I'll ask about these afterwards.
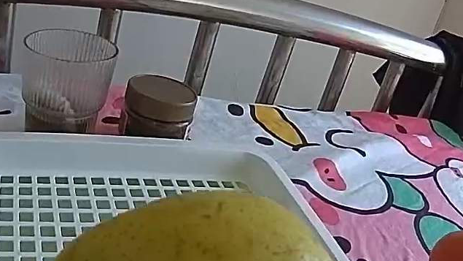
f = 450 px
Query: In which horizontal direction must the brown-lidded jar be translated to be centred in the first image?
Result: Right.
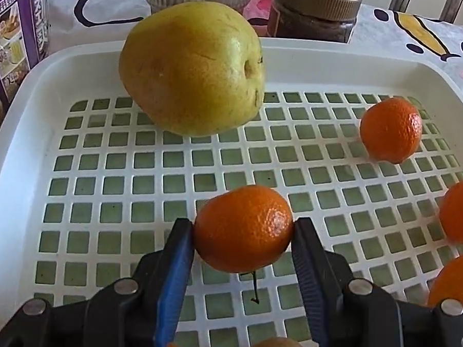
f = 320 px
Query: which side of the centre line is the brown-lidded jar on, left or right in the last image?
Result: Right.
